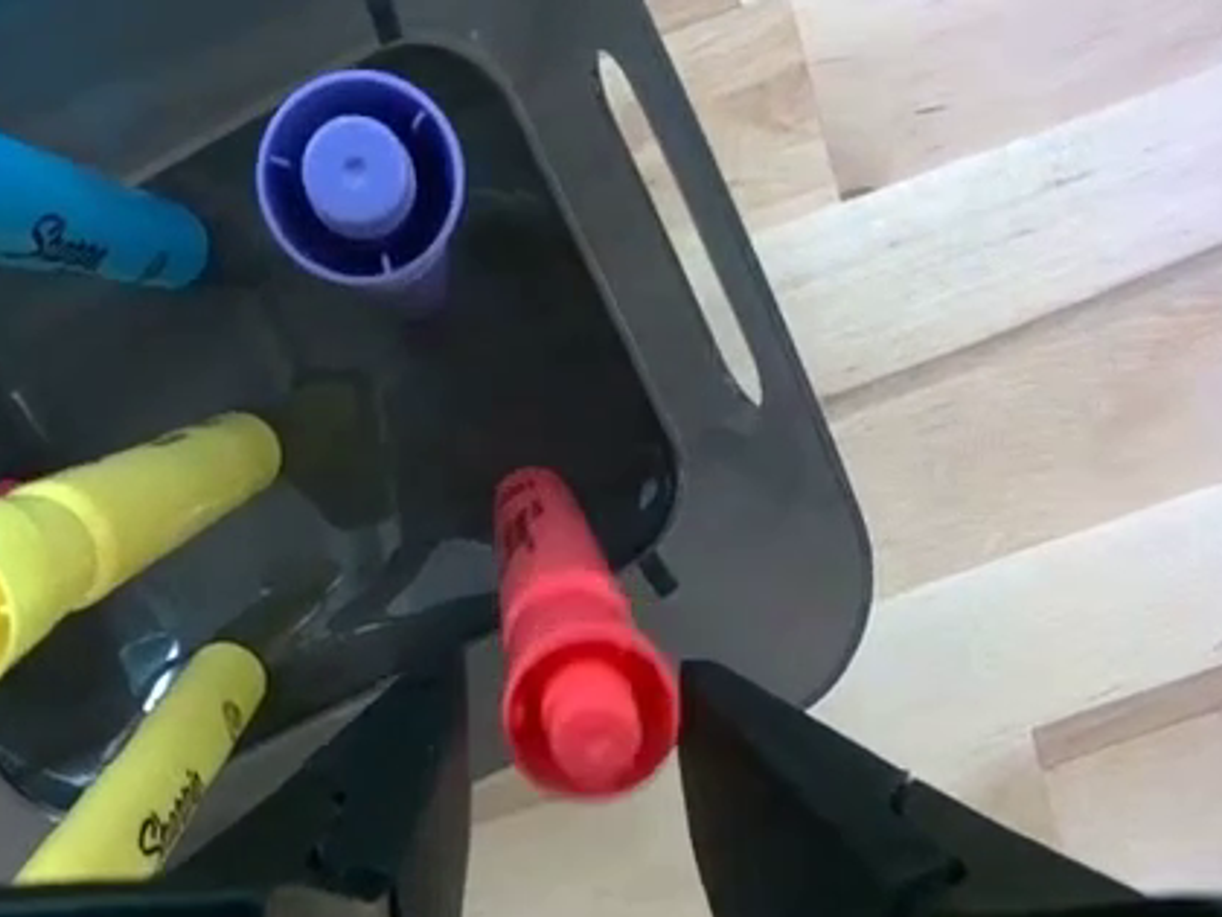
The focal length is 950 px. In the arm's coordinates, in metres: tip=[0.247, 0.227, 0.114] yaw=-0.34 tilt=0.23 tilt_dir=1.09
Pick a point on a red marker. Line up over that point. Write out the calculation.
Red marker: at (574, 638)
Where the gripper would land: (587, 697)
Error right in the picture ≈ -0.003 m
Error up in the picture ≈ 0.009 m
Picture right, in the arm's axes = (cos(yaw), sin(yaw)) = (cos(-0.34), sin(-0.34)) = (0.943, -0.333)
Picture up, in the arm's axes = (-sin(yaw), cos(yaw)) = (0.333, 0.943)
Move = error right × picture right + error up × picture up = -0.003 × (0.943, -0.333) + 0.009 × (0.333, 0.943) = (0.000, 0.009) m
New position = tip + move = (0.247, 0.227) + (0.000, 0.009) = (0.247, 0.236) m
Distance to move = √(0.000² + 0.009²) = 0.009 m
Lined up before the move (within 0.02 m)? 0.009 < 0.02, so yes
